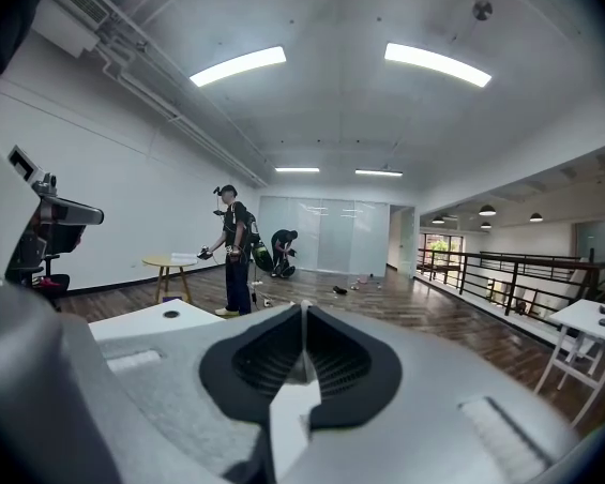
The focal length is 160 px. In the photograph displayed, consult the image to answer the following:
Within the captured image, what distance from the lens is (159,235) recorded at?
2.266 metres

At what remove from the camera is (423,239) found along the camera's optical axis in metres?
4.420

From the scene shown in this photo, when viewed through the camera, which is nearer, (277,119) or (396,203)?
(277,119)

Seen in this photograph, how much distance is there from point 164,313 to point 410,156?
5366 mm

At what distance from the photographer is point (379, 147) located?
3.558m

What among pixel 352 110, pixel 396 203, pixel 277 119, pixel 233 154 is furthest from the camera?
pixel 396 203

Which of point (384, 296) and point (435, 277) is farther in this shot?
point (435, 277)

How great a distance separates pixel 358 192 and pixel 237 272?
421.3 cm

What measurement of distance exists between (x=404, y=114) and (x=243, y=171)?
12.835 ft

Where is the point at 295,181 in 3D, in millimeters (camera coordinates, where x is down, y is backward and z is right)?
(-1950, -5031, -245)

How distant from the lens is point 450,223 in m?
3.899

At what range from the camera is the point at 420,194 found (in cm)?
418.1

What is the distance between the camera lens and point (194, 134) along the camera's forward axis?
2.169 metres

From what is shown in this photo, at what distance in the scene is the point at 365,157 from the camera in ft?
13.572

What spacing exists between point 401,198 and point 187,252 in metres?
5.675

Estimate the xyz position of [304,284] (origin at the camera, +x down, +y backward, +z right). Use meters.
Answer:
(0.922, -3.500, 0.046)

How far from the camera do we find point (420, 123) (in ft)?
7.845

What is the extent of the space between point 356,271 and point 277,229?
106.82 inches

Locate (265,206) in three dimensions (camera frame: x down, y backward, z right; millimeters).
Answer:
(-1182, -5237, -1244)

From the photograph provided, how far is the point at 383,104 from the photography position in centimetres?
219.5

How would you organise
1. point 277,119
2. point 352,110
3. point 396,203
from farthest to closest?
1. point 396,203
2. point 277,119
3. point 352,110

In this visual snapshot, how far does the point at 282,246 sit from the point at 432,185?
14.279 feet

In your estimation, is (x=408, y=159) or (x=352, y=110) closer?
(x=352, y=110)
